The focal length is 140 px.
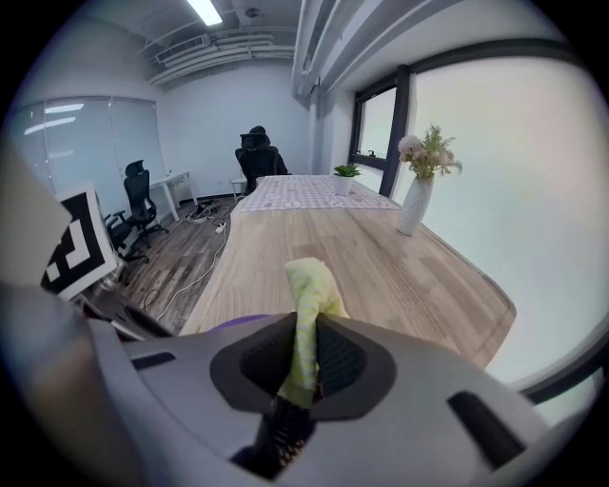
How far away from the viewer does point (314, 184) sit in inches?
35.60

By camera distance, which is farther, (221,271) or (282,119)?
(282,119)

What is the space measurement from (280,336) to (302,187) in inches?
32.88

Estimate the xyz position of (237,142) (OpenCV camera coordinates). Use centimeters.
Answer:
(-139.6, -201.2, 232.5)

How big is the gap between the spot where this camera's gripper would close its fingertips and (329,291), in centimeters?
2.9

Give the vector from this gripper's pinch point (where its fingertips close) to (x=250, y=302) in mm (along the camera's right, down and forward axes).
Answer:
(-91, 48, 119)

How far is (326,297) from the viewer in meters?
0.11

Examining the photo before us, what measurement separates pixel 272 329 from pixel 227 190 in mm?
3478

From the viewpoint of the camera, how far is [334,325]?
0.08m

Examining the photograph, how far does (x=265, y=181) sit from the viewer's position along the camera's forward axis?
3.244 feet

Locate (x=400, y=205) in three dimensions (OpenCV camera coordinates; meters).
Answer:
(0.470, -0.195, 0.650)

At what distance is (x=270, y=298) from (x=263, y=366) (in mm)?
180

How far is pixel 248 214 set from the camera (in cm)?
51.0

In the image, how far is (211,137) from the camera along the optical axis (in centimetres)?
215.9

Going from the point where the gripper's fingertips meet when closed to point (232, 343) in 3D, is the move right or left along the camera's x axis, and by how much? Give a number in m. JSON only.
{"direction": "left", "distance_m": 0.028}

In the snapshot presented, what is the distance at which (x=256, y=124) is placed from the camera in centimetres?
220.5

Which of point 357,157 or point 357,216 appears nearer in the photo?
point 357,216

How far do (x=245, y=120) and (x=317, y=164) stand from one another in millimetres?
1661

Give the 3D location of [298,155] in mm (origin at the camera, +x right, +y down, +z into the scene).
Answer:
(-198, -1791, 2638)

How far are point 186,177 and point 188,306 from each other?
282.6 cm

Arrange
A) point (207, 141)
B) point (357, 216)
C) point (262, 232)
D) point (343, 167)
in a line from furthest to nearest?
point (207, 141)
point (343, 167)
point (357, 216)
point (262, 232)

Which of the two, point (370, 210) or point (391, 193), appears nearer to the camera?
point (370, 210)

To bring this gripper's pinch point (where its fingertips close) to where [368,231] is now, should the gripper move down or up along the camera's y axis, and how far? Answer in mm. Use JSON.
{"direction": "up", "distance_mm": 91}

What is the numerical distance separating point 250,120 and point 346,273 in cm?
328.3

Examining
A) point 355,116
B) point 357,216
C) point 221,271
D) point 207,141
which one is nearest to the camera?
point 221,271

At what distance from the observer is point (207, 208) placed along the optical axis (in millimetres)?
2263

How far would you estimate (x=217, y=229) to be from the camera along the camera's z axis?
1826 millimetres
